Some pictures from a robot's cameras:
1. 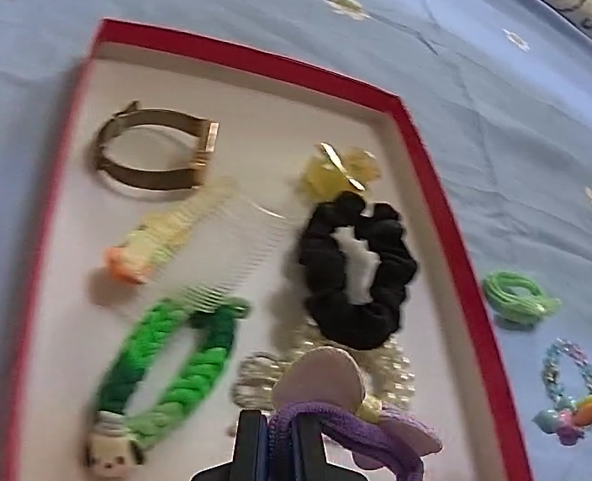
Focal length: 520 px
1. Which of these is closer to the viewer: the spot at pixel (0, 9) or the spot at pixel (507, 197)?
The nearer one is the spot at pixel (0, 9).
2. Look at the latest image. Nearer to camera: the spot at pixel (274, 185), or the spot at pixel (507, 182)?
Going with the spot at pixel (274, 185).
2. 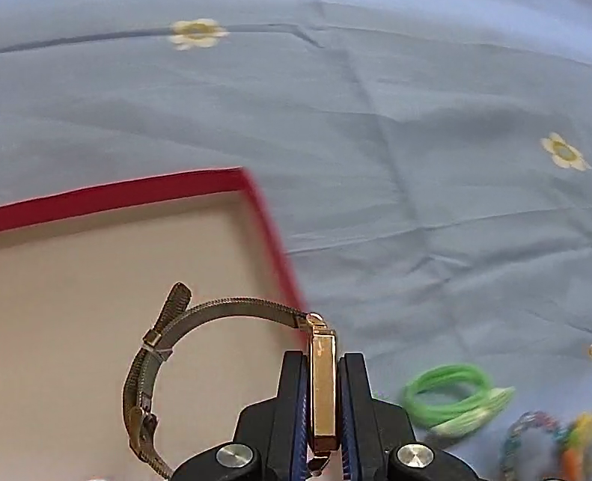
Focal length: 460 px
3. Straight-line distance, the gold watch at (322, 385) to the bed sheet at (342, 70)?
About 11.5 in.
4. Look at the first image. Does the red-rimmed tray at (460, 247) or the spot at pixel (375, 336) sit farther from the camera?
The red-rimmed tray at (460, 247) is farther.
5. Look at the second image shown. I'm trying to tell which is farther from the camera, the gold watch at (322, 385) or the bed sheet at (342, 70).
It would be the bed sheet.
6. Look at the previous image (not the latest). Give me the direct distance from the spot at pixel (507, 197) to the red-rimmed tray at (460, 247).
I'd say 5.7 in.
